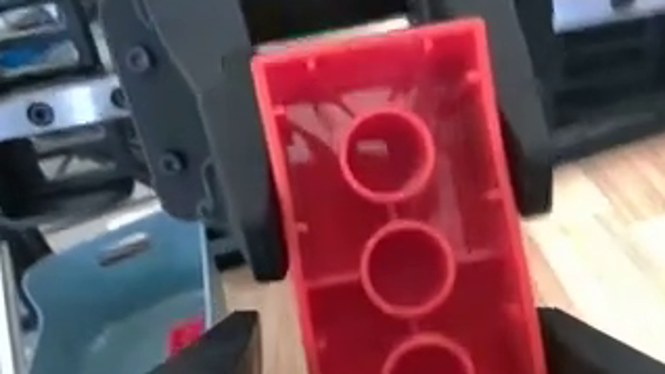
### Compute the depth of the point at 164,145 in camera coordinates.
6.0 inches

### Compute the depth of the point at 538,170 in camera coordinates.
3.9 inches

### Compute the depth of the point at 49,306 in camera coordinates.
19.6 inches

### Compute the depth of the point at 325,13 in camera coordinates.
6.2 inches

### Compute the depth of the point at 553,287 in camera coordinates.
16.6 inches

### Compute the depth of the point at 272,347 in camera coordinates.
18.1 inches

